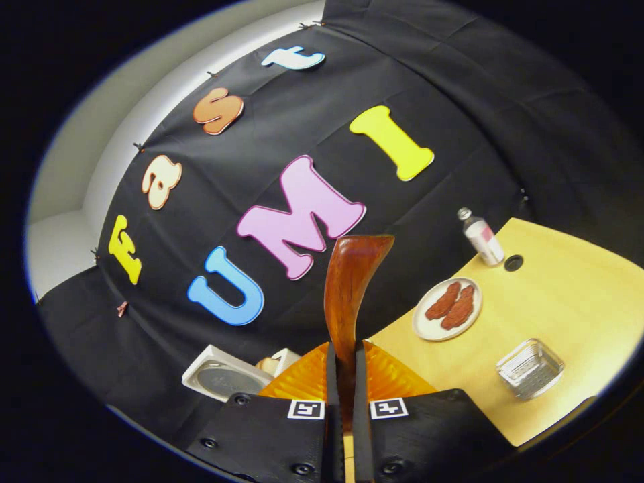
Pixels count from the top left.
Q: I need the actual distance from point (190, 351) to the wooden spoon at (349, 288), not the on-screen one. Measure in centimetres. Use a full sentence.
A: As the crow flies, point (190, 351) to the wooden spoon at (349, 288) is 100.7 cm.
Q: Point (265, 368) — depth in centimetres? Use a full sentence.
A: From where the picture was taken, point (265, 368) is about 57.8 cm away.
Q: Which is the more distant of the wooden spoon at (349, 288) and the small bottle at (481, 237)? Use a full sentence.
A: Depth comparison of the wooden spoon at (349, 288) and the small bottle at (481, 237): the farther is the small bottle.
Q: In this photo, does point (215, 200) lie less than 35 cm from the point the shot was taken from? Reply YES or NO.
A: NO
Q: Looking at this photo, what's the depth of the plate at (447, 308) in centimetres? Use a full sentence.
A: The image puts the plate at (447, 308) at a depth of 44.0 cm.
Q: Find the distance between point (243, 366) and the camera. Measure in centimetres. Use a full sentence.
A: The depth of point (243, 366) is 42.1 cm.
